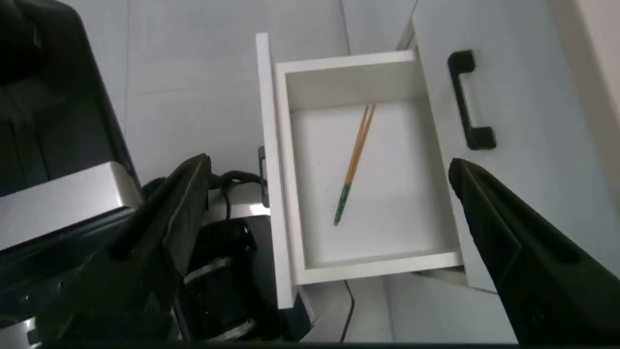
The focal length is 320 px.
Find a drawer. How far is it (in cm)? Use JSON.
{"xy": [394, 237], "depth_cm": 55.6}
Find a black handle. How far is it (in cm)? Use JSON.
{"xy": [461, 63], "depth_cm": 32.7}
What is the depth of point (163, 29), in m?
1.119
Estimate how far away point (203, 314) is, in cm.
72.1
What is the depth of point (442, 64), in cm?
39.0
